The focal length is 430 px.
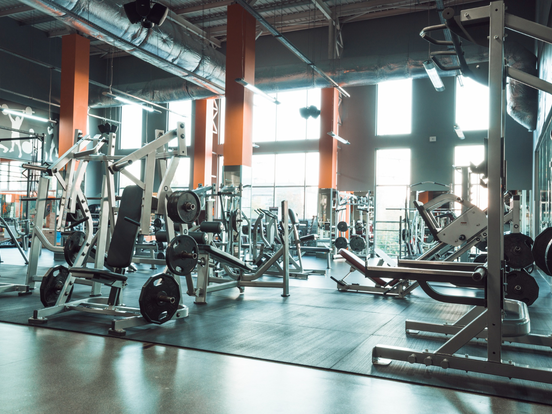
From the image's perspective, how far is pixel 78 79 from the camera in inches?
433

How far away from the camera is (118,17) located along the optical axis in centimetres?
782

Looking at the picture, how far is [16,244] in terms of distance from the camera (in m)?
7.48

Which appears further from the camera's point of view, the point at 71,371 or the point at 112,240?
the point at 112,240

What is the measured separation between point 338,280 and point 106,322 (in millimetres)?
3256

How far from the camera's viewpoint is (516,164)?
11.8 meters

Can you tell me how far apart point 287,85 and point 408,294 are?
6780 mm

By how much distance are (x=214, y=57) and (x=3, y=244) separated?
786 cm

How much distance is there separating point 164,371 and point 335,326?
1.74 m

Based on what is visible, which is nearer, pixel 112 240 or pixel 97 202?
pixel 112 240

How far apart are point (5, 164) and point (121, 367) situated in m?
12.5

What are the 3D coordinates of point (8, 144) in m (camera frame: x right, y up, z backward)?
(-8.03, 1.89, -13.04)

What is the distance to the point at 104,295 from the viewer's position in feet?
16.9

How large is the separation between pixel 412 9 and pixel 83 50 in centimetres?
883

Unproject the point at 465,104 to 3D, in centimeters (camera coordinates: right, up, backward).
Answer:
(560, 302, -1272)

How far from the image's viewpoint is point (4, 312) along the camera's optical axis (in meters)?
4.06

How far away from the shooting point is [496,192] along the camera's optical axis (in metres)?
2.46

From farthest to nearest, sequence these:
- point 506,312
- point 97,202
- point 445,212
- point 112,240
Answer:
point 97,202 > point 445,212 > point 112,240 > point 506,312

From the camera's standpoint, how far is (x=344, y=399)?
217cm

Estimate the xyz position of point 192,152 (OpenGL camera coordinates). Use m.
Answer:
(-2.92, 1.93, -15.23)

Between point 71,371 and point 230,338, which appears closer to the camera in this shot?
point 71,371

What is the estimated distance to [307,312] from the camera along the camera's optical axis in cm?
451

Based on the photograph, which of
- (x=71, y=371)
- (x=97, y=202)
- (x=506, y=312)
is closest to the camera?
(x=71, y=371)
